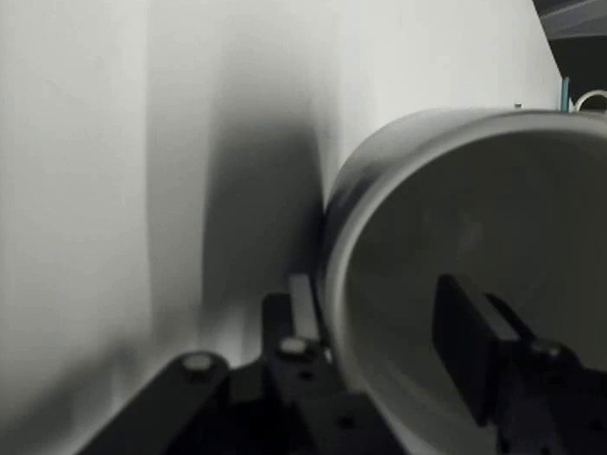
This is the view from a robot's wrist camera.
From the viewpoint of this photo, point (141,341) is 14.3cm away.
Of point (212,17) and point (538,24), the more remote from the camera is point (538,24).
From where the picture was taken, point (211,101) is about 16.6cm away.
Measured from the camera, the closer of point (42,373) and point (606,312) is point (42,373).
The camera's distance to point (242,120) comes out to 18.0cm.
